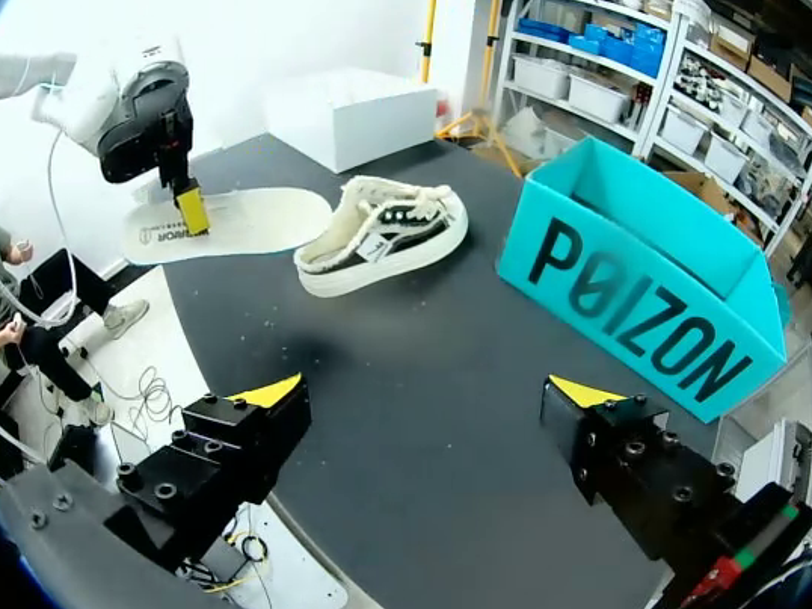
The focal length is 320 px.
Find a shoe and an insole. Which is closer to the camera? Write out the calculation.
Shoe: at (384, 233), depth ≈ 38.6 cm
Insole: at (239, 222), depth ≈ 26.7 cm
Comparison: 26.7 < 38.6
Answer: insole
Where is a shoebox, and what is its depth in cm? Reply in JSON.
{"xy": [639, 306], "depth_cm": 29.9}
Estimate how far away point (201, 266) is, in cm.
40.4
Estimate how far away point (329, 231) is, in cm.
39.8
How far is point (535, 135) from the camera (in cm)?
226.3
